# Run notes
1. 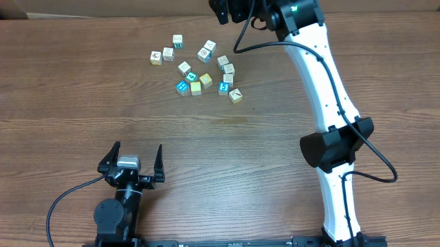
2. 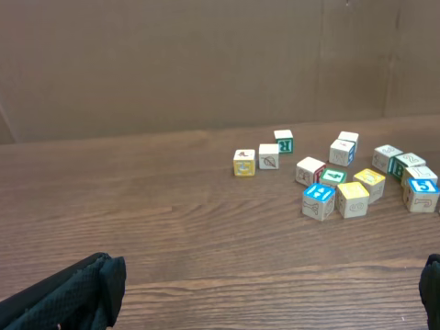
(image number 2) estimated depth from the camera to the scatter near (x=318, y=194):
35.7 cm
